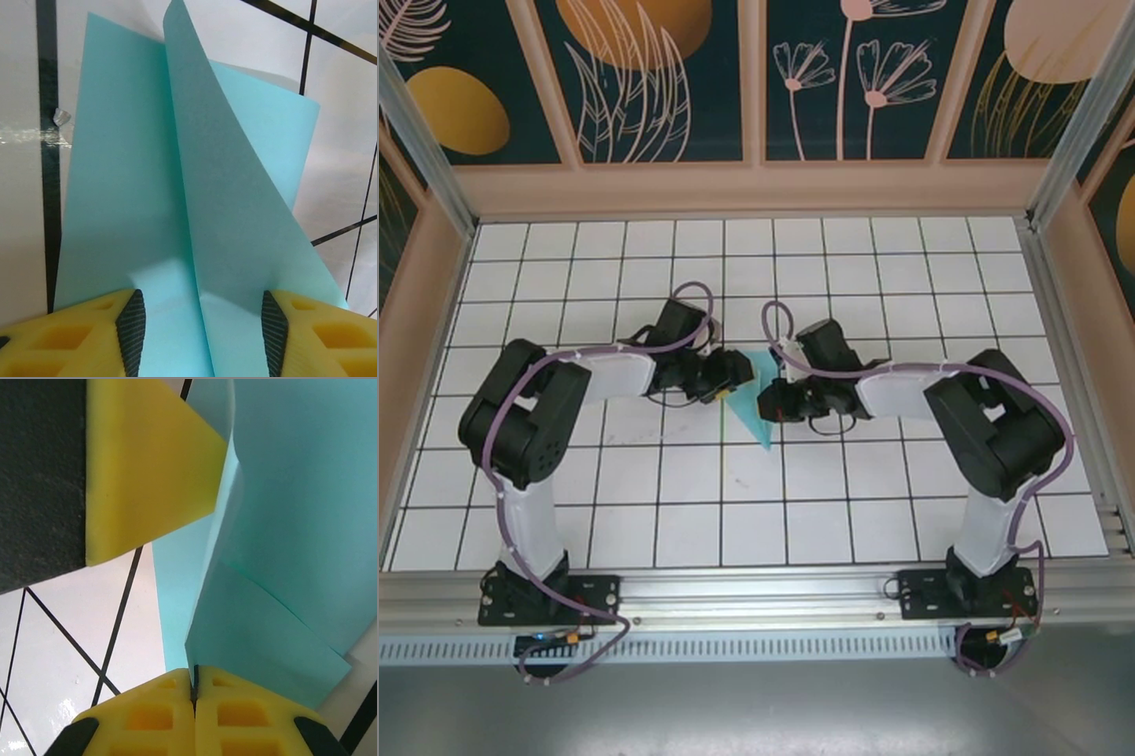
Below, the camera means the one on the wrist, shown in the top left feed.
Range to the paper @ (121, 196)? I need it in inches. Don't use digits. Three inches
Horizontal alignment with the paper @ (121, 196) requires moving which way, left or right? Left
